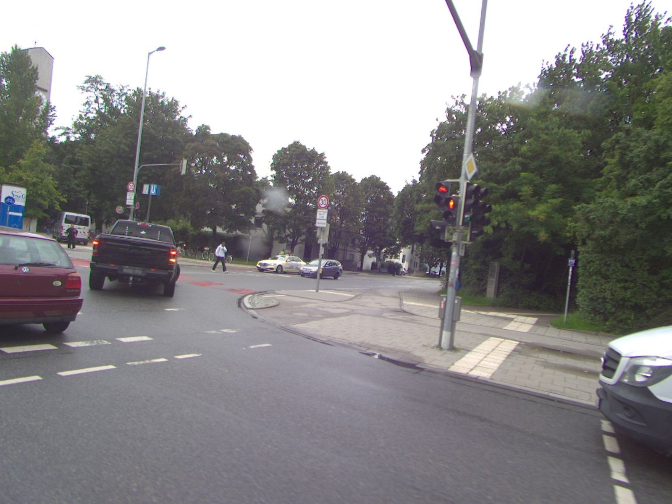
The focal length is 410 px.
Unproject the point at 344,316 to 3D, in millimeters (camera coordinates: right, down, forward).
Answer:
(230, 1756, 11697)

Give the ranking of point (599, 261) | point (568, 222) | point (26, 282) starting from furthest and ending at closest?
point (568, 222) > point (599, 261) > point (26, 282)

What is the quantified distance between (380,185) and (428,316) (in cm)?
4654

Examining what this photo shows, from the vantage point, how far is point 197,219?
134 feet

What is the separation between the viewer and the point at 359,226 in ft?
172

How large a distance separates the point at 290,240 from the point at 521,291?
35.5m

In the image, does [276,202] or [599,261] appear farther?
[276,202]

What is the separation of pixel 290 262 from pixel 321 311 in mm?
19885

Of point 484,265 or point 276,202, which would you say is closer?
point 484,265

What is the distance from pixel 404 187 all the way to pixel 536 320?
42.8ft

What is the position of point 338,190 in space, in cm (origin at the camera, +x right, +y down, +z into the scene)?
(33, -724, 5132)

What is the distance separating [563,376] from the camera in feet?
23.4

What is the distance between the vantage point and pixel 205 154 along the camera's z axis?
125 ft

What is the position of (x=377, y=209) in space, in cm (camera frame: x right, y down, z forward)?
(572, -566, 5751)

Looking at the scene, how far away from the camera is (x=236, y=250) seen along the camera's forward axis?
45789mm

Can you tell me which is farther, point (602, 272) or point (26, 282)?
point (602, 272)

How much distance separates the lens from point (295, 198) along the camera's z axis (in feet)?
142

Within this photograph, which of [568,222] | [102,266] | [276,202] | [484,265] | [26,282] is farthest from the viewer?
[276,202]

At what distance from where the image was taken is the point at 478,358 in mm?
7949

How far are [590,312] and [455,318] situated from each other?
805 cm

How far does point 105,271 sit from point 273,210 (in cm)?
3268

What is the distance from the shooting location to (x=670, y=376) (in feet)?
12.0

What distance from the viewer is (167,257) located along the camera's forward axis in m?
10.7
